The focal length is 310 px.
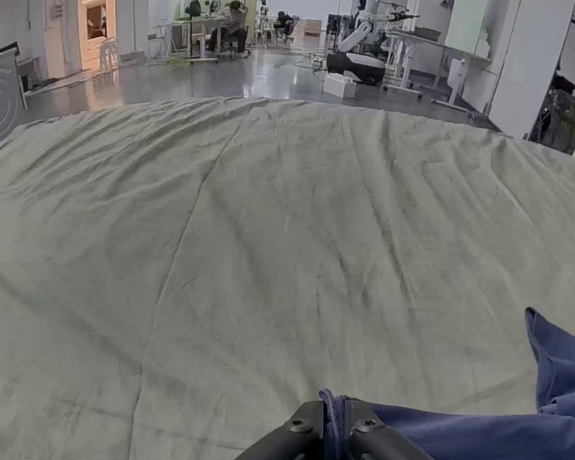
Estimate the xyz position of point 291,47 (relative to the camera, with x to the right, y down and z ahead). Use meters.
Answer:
(-0.030, -3.664, 5.511)

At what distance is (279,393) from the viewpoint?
183mm

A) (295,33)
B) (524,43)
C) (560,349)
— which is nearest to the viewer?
(560,349)

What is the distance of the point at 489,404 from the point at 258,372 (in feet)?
0.573

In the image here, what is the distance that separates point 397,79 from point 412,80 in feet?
1.935

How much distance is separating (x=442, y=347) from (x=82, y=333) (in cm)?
29.7

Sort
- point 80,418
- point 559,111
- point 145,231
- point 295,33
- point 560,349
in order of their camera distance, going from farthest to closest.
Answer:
point 295,33, point 559,111, point 145,231, point 560,349, point 80,418

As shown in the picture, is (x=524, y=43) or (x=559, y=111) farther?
(x=559, y=111)

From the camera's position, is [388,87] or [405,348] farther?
[388,87]

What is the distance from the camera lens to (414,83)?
3.958m

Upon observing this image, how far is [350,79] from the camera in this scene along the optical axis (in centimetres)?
272.3

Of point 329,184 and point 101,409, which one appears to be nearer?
point 101,409

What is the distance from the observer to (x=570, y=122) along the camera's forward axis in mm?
2797

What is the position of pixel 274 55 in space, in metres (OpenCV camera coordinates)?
(-0.325, -3.102, 4.944)

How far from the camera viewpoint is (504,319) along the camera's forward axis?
22.9cm

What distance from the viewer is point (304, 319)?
0.759 feet

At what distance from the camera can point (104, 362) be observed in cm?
19.3

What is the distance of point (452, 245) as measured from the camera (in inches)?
12.32

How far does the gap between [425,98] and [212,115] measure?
11.652 ft

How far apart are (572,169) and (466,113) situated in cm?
296.2

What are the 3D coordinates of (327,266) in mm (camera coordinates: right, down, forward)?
(37, 33, 280)

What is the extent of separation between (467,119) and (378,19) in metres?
1.553

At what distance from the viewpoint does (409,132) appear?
0.616m
